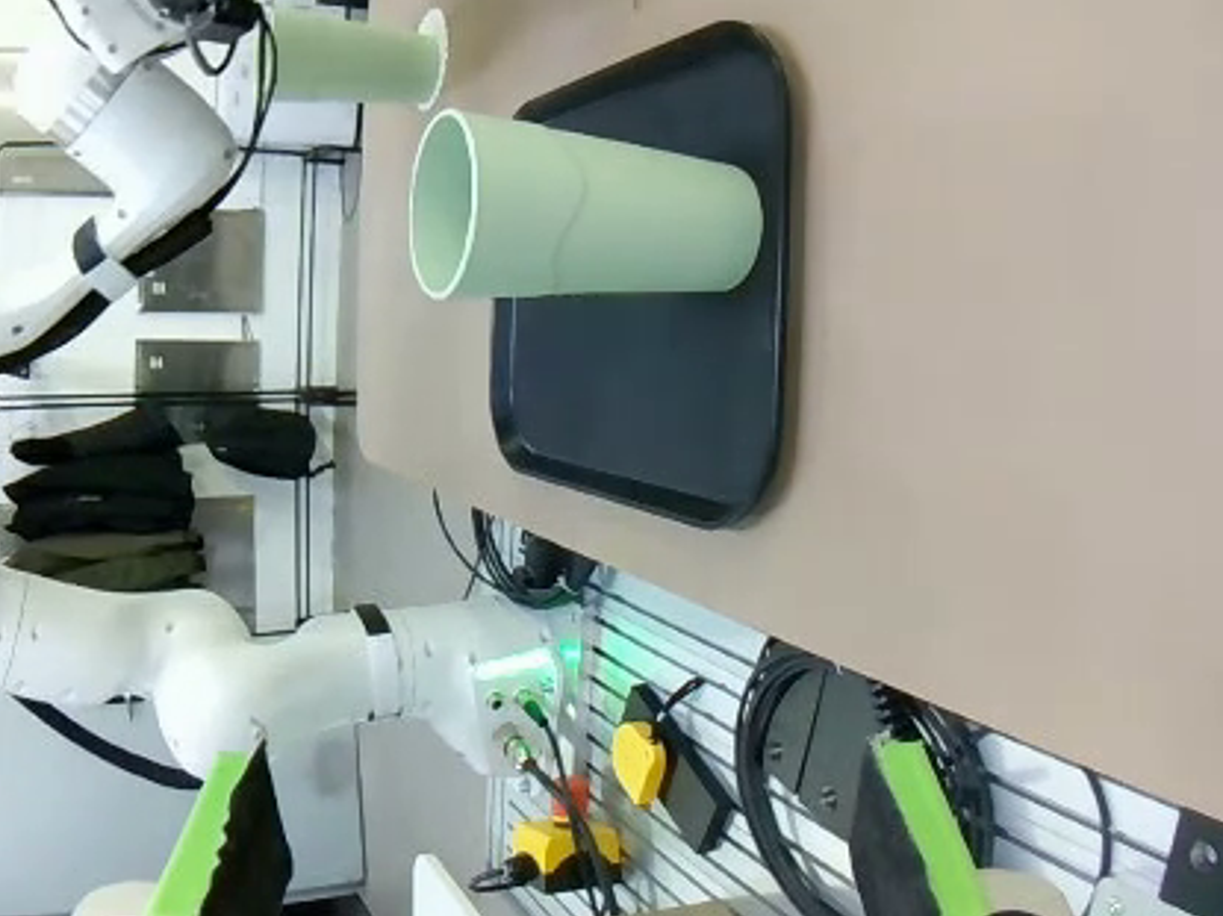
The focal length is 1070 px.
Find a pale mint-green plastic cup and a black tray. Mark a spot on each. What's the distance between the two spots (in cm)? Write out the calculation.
Pale mint-green plastic cup: pixel (526, 210), depth ≈ 44.9 cm
Black tray: pixel (638, 399), depth ≈ 63.3 cm
Offset in the image plane ≈ 9.4 cm
Depth offset = 63.3 - 44.9 = 18.4 cm
Straight-line distance = √(offset in the image plane² + depth offset²) = √(9.4² + 18.4²) = 20.7 cm
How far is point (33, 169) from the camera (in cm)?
387.7
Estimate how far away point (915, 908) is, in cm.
10.7
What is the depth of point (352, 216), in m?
4.351
